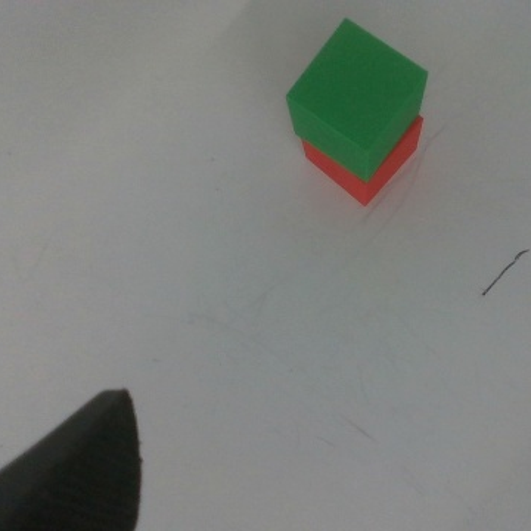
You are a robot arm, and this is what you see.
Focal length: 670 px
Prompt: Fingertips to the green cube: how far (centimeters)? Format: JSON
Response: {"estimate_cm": 22.1}

